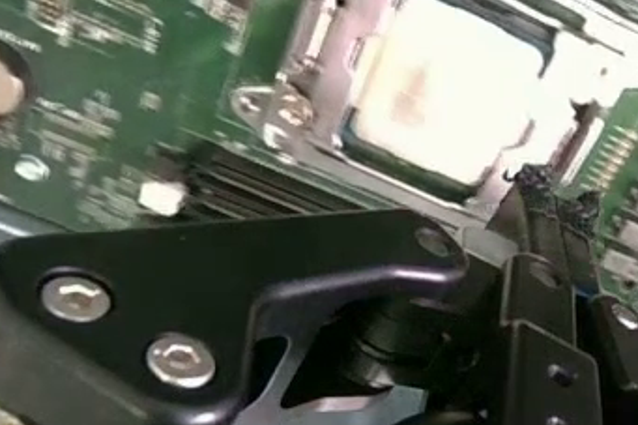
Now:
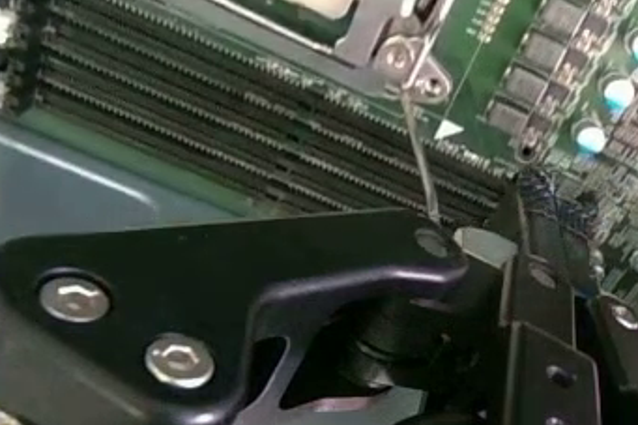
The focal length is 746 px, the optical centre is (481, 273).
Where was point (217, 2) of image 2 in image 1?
[362, 170]
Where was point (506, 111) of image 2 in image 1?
[616, 256]
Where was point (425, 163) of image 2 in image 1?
hidden
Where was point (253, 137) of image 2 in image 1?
hidden
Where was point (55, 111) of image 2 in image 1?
hidden
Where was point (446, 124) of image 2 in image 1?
hidden
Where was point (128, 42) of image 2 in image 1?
[274, 199]
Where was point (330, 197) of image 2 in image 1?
hidden
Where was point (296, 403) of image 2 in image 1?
on the gripper
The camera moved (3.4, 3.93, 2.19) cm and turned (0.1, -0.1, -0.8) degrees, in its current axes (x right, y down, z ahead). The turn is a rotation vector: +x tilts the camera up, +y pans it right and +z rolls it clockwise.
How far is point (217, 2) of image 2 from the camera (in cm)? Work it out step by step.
Same point in image 1: (362, 170)
Lens distortion: small
Corrected for the turn = (362, 170) rotated by (-0.1, 0.1, 0.8) degrees = (365, 170)
Disparity in y = 170 - 2 = 168 px
Pixels from centre = 170 - 273 = -103 px
Depth = (focal length * move down - pixels from centre * move ahead) / disparity = (746 * 3.93 - (-103) * 2.19) / 168 = (2931.78 - (-225.57)) / 168 = 3157.35 / 168 = 18.8 cm
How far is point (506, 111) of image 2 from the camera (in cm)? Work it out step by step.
Same point in image 1: (616, 256)
Lens distortion: small
Corrected for the turn = (616, 256) rotated by (-0.1, 0.1, 0.8) degrees = (618, 259)
Disparity in y = 259 - 111 = 148 px
Pixels from centre = 259 - 273 = -14 px
Depth = (focal length * move down - pixels from centre * move ahead) / disparity = (746 * 3.93 - (-14) * 2.19) / 148 = (2931.78 - (-30.66)) / 148 = 2962.44 / 148 = 20.0 cm
